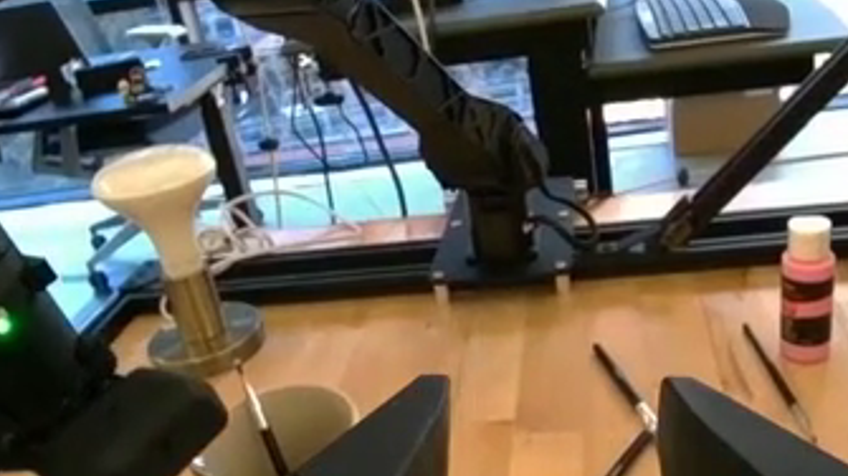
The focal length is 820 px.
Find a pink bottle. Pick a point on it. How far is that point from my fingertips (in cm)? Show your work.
Where the fingertips would meet: pixel (552, 412), depth ≈ 11.0 cm
Pink bottle: pixel (808, 259), depth ≈ 53.6 cm
Forward = object depth − fingertip depth = 53.6 − 11.0 = 42.6 cm
Right of the fingertips ≈ 20.8 cm
Down from the fingertips ≈ -2.5 cm
Distance = √(forward² + right² + down²) = √(42.6² + 20.8² + (-2.5)²) = 47.5 cm
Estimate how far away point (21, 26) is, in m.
2.253
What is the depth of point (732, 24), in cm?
111.6
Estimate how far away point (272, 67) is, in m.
2.363
